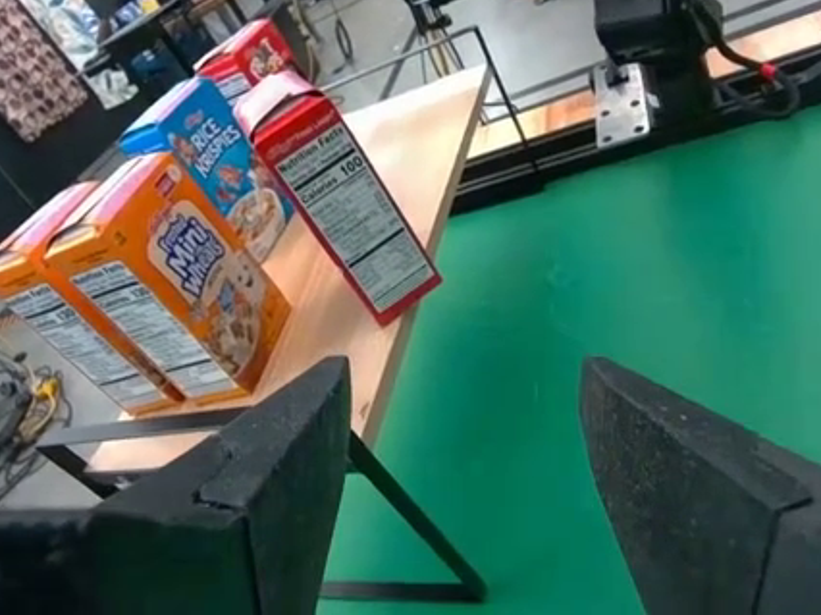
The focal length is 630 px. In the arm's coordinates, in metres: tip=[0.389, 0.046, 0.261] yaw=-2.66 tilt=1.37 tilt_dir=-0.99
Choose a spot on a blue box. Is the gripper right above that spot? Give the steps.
Blue box: pixel (216, 149)
Where the gripper would land: below the picture
Offset right in the picture ≈ -0.171 m
Offset up in the picture ≈ 0.338 m
Picture right, in the arm's axes = (cos(yaw), sin(yaw)) = (cos(-2.66), sin(-2.66)) = (-0.886, -0.463)
Picture up, in the arm's axes = (-sin(yaw), cos(yaw)) = (0.463, -0.886)
Move = offset right · picture right + offset up · picture up = -0.171 · (-0.886, -0.463) + 0.338 · (0.463, -0.886) = (0.308, -0.220) m
New position = tip + move = (0.389, 0.046) + (0.308, -0.220) = (0.697, -0.174) m
Length of the move = √(0.308² + (-0.220)²) = 0.379 m
Lined up (within 0.02 m)? 0.379 ≥ 0.02, so no
